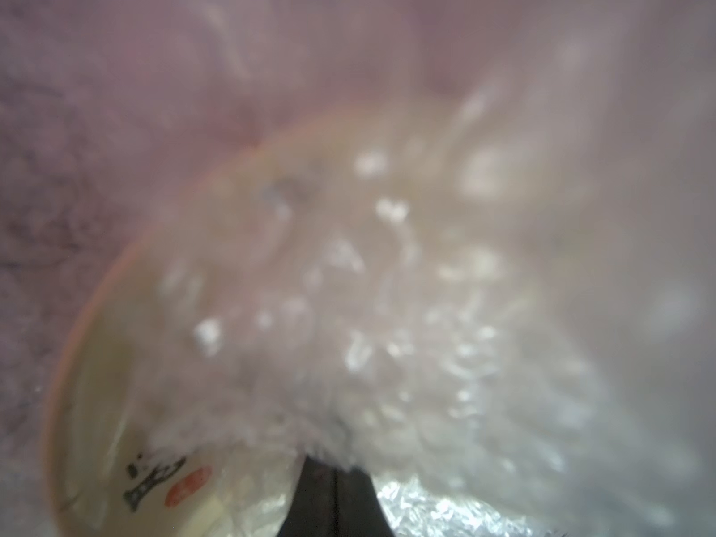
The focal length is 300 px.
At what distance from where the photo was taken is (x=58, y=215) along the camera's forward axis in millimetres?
59

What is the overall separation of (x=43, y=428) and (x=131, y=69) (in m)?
0.08

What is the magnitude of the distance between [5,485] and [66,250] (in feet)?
0.17

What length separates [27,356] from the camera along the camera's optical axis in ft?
0.20

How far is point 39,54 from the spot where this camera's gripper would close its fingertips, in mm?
109

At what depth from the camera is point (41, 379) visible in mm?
63

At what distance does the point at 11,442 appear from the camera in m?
0.06

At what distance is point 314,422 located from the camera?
0.10 metres

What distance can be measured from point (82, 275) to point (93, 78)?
1.53 inches

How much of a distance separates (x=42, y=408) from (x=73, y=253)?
0.04 meters

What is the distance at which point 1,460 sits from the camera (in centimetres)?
6.2

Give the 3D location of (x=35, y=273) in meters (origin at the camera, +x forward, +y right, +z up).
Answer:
(0.059, -0.068, -0.001)

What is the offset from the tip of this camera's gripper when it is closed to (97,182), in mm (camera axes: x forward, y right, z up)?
(-34, -50, 66)

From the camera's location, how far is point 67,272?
0.06 meters

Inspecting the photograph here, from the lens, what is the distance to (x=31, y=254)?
0.190ft

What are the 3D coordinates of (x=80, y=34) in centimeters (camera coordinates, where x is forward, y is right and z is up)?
(5.1, -5.1, 4.1)

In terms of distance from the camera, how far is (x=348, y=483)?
6.8 cm

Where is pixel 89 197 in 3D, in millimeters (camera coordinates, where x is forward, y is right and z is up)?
(61, -59, 15)

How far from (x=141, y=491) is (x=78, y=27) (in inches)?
3.98

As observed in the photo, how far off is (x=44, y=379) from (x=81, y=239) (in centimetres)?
3.1
